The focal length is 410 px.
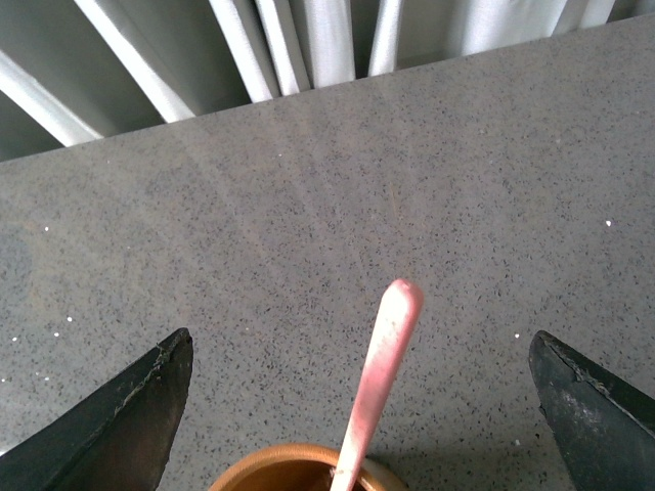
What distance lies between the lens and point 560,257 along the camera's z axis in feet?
0.94

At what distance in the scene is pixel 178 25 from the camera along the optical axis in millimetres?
377

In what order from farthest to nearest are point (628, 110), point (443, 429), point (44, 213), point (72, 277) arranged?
point (44, 213)
point (72, 277)
point (628, 110)
point (443, 429)

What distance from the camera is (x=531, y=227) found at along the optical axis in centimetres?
30.3

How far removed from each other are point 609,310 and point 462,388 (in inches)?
4.35

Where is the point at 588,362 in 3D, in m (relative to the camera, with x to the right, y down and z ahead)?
(0.055, 0.024, 0.085)

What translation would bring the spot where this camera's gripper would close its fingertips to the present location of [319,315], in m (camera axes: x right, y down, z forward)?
(-0.014, 0.026, 0.202)

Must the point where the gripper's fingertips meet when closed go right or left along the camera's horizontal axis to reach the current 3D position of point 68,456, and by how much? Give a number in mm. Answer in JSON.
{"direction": "left", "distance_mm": 47}

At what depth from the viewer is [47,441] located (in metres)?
0.06

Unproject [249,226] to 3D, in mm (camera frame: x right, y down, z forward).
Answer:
(-68, -20, 355)

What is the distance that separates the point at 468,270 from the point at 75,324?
12.69 inches

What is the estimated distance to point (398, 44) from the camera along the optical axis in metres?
0.39

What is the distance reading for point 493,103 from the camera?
367 mm

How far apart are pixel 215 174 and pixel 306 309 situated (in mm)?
173

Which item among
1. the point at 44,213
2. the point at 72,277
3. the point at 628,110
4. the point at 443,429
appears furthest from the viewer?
the point at 44,213

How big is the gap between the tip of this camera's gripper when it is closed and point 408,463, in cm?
18.4

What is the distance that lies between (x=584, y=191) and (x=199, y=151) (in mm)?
347

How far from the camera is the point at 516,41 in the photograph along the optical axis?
394mm

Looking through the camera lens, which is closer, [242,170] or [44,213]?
[242,170]

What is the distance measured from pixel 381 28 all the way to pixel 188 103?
0.686ft

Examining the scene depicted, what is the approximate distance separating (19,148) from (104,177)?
0.526 feet

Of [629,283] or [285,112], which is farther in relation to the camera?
[285,112]

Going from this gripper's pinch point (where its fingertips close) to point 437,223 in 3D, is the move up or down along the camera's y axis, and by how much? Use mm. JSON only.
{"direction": "up", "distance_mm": 43}

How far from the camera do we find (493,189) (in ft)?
1.06

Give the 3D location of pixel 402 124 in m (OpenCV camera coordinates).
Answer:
(0.070, -0.116, 0.376)

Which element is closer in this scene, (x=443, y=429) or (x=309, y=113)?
(x=443, y=429)

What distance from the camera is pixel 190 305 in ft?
1.08
